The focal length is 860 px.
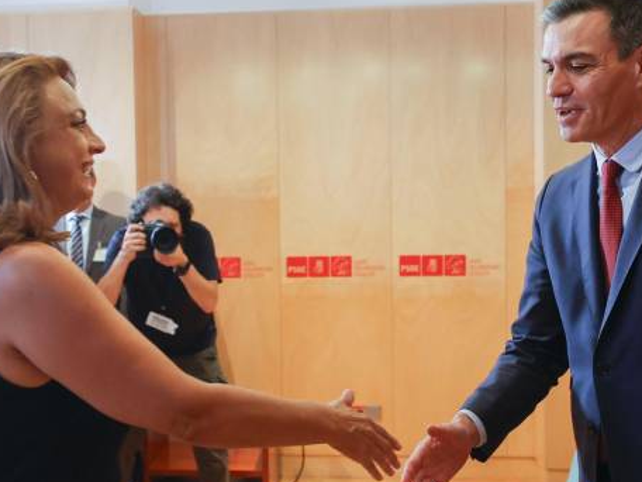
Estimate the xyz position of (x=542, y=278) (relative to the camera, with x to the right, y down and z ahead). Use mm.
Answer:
(463, 78, 1773)

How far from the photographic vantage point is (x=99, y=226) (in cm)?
431

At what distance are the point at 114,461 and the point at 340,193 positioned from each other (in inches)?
141

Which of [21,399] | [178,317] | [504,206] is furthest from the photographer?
[504,206]

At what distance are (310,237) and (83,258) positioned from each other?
4.10 ft

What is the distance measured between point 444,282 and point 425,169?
637 millimetres

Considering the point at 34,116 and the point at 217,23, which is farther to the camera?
the point at 217,23

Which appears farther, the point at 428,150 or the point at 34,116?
the point at 428,150

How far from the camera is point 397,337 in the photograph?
4.82 metres

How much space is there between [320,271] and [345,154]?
2.20ft

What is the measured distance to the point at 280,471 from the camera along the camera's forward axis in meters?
4.93

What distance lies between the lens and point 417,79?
15.6ft

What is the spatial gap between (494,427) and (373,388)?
311 centimetres

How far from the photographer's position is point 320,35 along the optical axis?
483cm

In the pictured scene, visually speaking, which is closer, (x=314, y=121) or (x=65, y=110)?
(x=65, y=110)

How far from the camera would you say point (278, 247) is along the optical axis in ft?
16.0

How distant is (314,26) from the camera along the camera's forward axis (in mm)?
4834

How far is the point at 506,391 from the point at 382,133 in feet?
10.3

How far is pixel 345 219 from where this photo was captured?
4827mm

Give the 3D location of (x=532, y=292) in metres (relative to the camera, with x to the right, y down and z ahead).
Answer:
(0.45, 0.11, 1.80)

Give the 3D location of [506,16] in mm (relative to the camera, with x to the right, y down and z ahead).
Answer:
(1025, -1243, 4715)

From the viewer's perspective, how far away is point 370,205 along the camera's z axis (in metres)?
4.80

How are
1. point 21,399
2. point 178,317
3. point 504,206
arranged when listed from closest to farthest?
point 21,399 → point 178,317 → point 504,206
